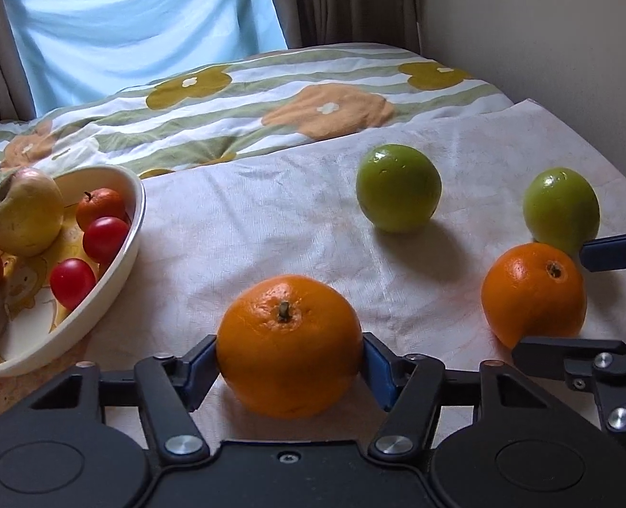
> distance camera the spot at (150, 108)
(Unit: inches)
It's about 34.2 in away.
> Say the depth of the spot at (21, 57). (Unit: inches)
The spot at (21, 57) sits about 37.8 in away.
> I need the actual distance from the spot at (242, 51) to the spot at (188, 23), not the on-screen one. (Unit: inches)
My estimate is 10.7 in.
> Compare the depth of the spot at (188, 23) and the spot at (466, 53); which is closer to the camera?
I'd say the spot at (466, 53).
> Quick one: depth of the spot at (186, 55)? (Unit: inches)
That's 49.5 in.
